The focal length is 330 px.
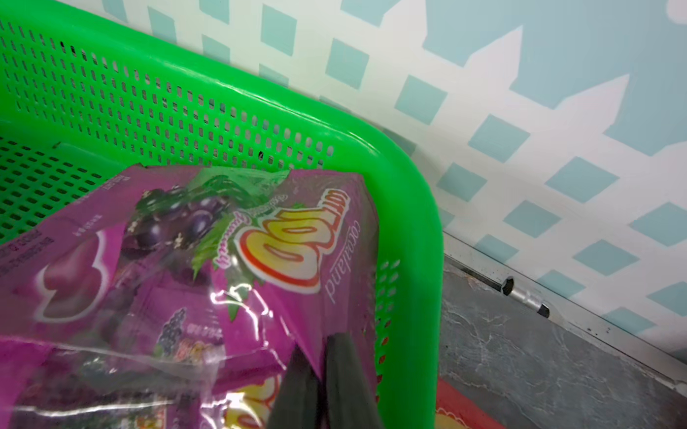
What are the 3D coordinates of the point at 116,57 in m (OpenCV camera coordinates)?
(-0.148, -0.095, 0.197)

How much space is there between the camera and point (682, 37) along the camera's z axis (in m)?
0.167

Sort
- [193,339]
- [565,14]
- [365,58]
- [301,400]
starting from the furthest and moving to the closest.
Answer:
[365,58] → [565,14] → [193,339] → [301,400]

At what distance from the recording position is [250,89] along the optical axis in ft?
0.639

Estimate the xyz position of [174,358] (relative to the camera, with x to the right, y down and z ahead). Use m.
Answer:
(-0.062, 0.048, 0.122)

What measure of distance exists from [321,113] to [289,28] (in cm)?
9.5

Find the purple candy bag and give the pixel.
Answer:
(144, 299)

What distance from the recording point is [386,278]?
0.183 meters

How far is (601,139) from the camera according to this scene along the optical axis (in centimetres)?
21.7

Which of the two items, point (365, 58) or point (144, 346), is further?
point (365, 58)

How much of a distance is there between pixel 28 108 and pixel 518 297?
1.377 feet

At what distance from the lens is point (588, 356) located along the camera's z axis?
0.280 meters

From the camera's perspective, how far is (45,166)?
0.776ft

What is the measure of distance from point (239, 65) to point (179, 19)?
6.5 centimetres

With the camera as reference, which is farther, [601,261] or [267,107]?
[601,261]

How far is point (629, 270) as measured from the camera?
0.930 ft

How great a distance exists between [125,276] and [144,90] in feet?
0.428

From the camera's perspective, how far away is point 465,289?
27.9 centimetres
